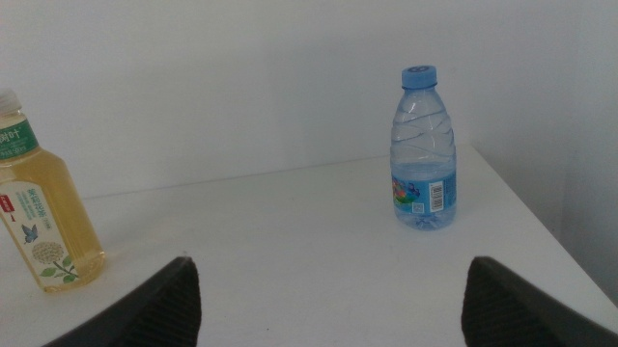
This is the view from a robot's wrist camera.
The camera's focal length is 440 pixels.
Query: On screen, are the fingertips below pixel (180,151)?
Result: Yes.
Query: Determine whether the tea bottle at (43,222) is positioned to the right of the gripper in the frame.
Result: No.
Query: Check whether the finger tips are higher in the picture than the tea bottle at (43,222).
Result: No.
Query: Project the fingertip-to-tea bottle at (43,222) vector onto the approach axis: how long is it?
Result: Roughly 0.283 m ahead of the tips.
